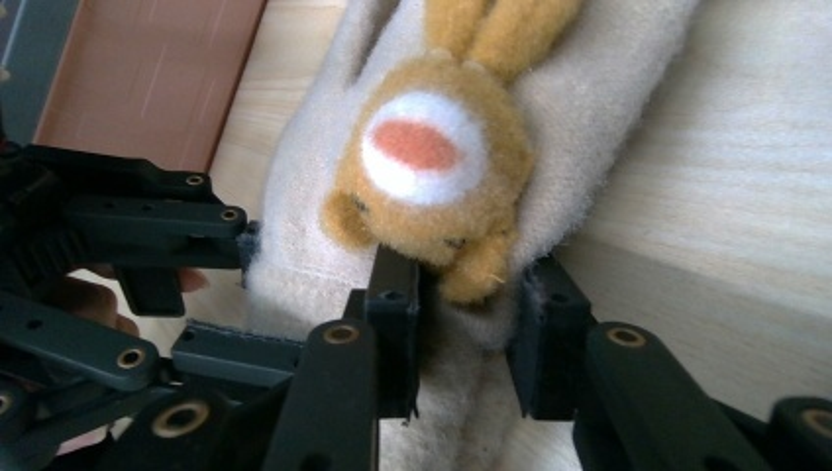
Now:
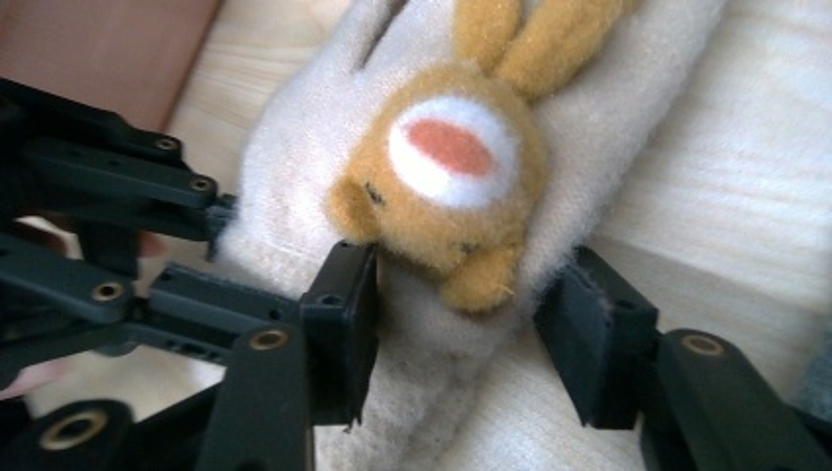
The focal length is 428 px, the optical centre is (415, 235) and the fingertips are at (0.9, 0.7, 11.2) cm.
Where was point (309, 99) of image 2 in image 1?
[312, 124]
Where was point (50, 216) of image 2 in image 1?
[94, 268]
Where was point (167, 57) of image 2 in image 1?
[207, 102]
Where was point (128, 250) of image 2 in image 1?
[171, 288]
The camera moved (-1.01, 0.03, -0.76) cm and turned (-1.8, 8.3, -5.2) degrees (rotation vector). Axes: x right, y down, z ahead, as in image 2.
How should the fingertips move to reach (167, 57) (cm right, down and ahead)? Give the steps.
Match in image 1: (207, 102)
Lens distortion: small
With the camera's turn undone = (207, 102) rotated by (1.8, -8.3, 5.2) degrees = (136, 52)
Disparity in x = 136 − 167 = -31 px
Pixels from centre = 136 − 415 = -279 px
Depth = (focal length × move right − pixels from centre × move ahead) ÷ disparity = (428 × (-1.01) − (-279) × (-0.76)) ÷ (-31) = (-432.28 − 212.04) ÷ (-31) = -644.32 ÷ (-31) = 20.8 cm
Right of the camera ≈ -12.2 cm
Down from the camera ≈ -8.7 cm
From the fingertips = (right, down, depth) − fingertips = (-12.2, -8.7, 20.8) − (0.9, 0.7, 11.2) = (-13.1, -9.4, 9.6) cm
If I closed now, would that point be between the fingertips? no
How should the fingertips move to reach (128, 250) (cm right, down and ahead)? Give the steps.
Match in image 1: (171, 288)
Lens distortion: small
With the camera's turn undone = (171, 288) rotated by (1.8, -8.3, 5.2) degrees = (78, 252)
Disparity in x = 78 − 128 = -50 px
Pixels from centre = 78 − 415 = -337 px
Depth = (focal length × move right − pixels from centre × move ahead) ÷ disparity = (428 × (-1.01) − (-337) × (-0.76)) ÷ (-50) = (-432.28 − 256.12) ÷ (-50) = -688.4 ÷ (-50) = 13.8 cm
Right of the camera = (x − centre x) × depth ÷ focal length = (128 − 415) × 13.8 ÷ 428 = -9.3 cm
Down from the camera = (y − centre y) × depth ÷ focal length = (250 − 235) × 13.8 ÷ 428 = 0.5 cm
From the fingertips = (right, down, depth) − fingertips = (-9.3, 0.5, 13.8) − (0.9, 0.7, 11.2) = (-10.2, -0.2, 2.6) cm
If I closed now, would that point be between the fingertips? no
